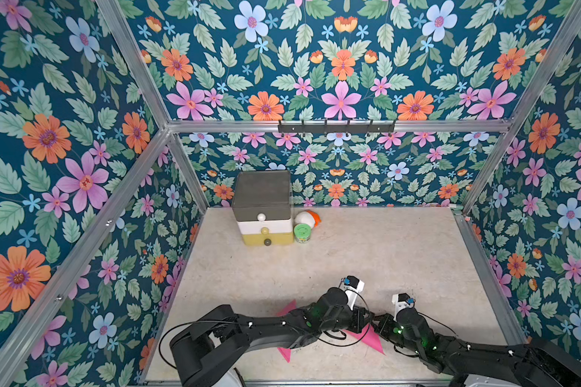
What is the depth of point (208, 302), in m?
0.950
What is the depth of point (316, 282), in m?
0.990
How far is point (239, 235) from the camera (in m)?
1.055
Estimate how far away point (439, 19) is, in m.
0.725
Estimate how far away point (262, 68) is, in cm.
81.6
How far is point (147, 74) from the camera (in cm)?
82.1
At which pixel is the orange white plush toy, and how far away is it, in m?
(306, 216), 1.121 m
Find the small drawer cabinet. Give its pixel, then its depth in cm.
(262, 211), 93.2 cm
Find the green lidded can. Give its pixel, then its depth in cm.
(302, 232), 107.0 cm
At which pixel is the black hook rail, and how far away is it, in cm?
(303, 129), 92.5 cm
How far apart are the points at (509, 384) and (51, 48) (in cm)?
117.0
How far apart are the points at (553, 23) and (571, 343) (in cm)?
87.9
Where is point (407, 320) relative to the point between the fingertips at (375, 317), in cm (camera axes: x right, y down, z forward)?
5.5, -3.2, -12.6
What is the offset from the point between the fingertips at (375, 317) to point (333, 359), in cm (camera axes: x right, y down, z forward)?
-12.3, 13.4, 2.1
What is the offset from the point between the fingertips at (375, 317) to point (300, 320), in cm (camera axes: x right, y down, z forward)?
-20.8, -4.3, -16.3
